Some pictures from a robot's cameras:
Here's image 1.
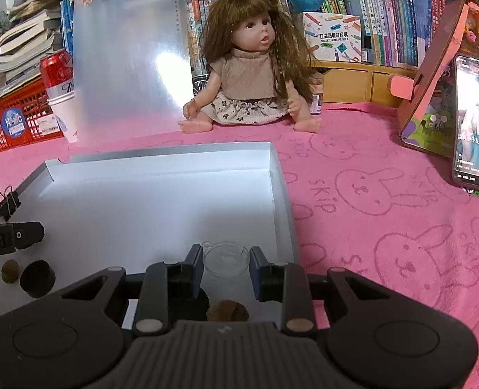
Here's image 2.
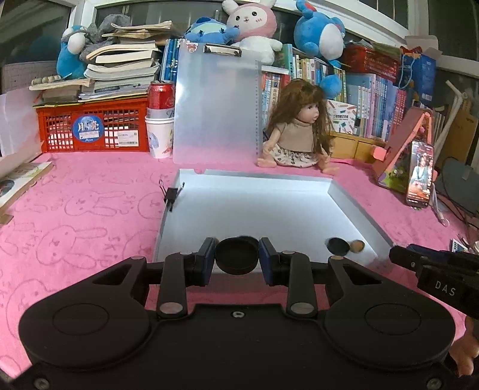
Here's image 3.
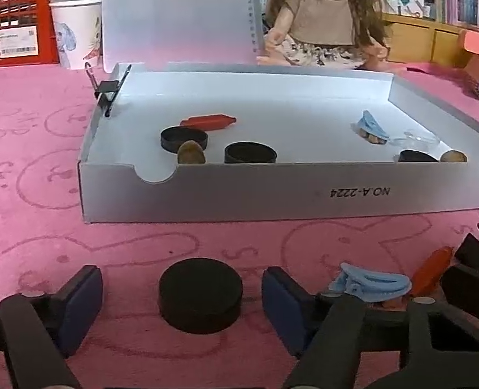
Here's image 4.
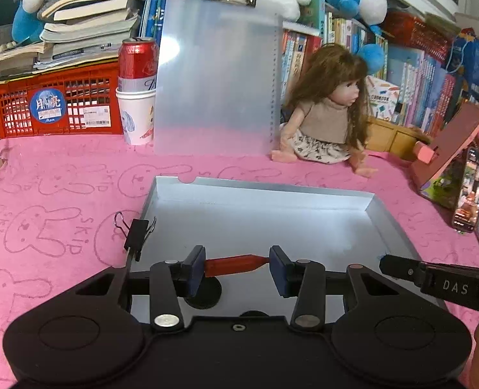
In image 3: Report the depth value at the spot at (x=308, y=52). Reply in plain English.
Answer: I'd say 58.4 cm.
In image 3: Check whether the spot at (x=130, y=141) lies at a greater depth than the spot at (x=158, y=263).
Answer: yes
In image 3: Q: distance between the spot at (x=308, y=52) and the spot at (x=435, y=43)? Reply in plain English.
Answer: Close to 28.2 cm.
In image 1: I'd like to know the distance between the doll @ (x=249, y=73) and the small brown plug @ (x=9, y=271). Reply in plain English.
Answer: I get 40.0 cm.
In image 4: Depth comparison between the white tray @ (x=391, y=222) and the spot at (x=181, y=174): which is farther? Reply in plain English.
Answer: It would be the spot at (x=181, y=174).
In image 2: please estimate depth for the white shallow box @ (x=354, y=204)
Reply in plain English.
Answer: It's 35.0 cm away.
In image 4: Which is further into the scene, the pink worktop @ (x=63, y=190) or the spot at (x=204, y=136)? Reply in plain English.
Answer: The spot at (x=204, y=136), by depth.
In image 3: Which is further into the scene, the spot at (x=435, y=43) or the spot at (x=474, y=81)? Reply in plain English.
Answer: It's the spot at (x=435, y=43).
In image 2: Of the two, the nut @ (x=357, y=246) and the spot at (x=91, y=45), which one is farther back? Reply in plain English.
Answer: The spot at (x=91, y=45) lies farther out.
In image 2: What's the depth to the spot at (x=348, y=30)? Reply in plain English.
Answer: Approximately 62.8 cm.
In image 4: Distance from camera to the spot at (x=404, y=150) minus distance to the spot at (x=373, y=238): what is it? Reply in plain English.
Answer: 25.2 cm more distance.
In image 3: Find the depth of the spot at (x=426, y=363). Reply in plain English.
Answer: The depth is 6.8 cm.
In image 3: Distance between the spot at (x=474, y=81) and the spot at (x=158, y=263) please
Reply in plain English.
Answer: 57.5 cm
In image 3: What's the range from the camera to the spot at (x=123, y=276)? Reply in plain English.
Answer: 17.7 cm.
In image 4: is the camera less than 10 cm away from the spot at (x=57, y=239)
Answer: no
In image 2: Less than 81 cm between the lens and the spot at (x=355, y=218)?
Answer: yes
